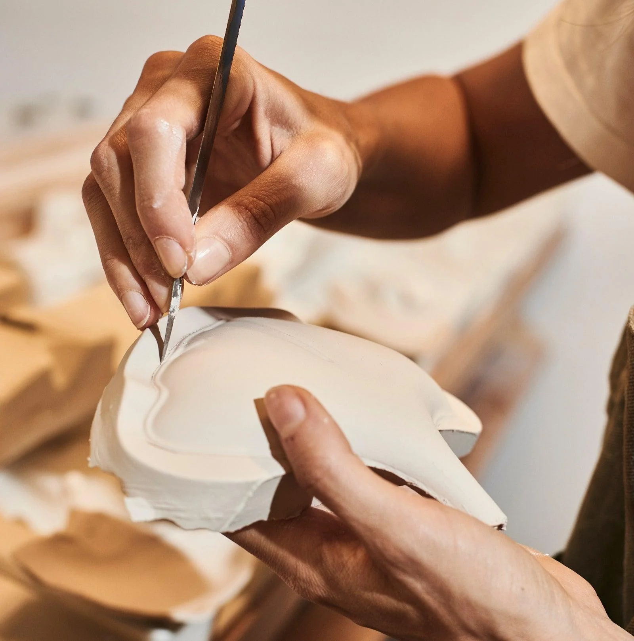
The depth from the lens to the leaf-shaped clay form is 415 millimetres.
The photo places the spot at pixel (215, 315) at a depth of 493 millimetres.
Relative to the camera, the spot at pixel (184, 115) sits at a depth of 434 millimetres.
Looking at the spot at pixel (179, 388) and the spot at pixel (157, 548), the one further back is the spot at pixel (157, 548).
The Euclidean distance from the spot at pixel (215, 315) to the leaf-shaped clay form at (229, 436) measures 94 millimetres.
